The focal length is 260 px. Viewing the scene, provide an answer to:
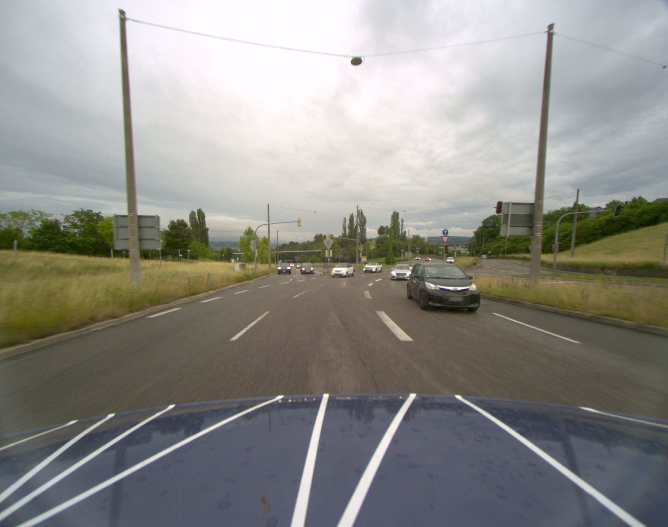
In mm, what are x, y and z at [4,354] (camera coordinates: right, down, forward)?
(-5953, 1634, 4441)

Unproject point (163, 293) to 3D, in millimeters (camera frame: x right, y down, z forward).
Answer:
(-6675, 1199, 9830)

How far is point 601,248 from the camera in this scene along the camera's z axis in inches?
1582

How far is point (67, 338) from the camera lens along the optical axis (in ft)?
18.1

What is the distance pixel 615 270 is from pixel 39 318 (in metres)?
42.9

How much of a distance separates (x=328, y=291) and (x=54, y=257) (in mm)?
30105

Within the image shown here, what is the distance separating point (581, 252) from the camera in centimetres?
4337

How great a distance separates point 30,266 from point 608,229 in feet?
261

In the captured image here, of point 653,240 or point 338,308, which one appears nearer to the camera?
point 338,308

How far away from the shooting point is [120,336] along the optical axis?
240 inches

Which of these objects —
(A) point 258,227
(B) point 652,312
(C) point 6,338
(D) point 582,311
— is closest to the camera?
(C) point 6,338

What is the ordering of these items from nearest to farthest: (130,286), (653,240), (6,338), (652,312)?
1. (6,338)
2. (652,312)
3. (130,286)
4. (653,240)

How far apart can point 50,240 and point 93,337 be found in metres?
66.8

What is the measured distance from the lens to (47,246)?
1993 inches

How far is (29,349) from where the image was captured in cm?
480

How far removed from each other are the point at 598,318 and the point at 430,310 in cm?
434

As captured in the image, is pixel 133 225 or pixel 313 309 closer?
pixel 313 309

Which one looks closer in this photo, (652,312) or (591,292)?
(652,312)

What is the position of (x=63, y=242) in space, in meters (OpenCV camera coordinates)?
(-54.86, -4.22, 50.36)

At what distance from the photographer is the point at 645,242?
112ft

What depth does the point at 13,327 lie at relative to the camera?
206 inches

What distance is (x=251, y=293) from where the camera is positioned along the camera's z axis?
45.7 feet

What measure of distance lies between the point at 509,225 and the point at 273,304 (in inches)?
439
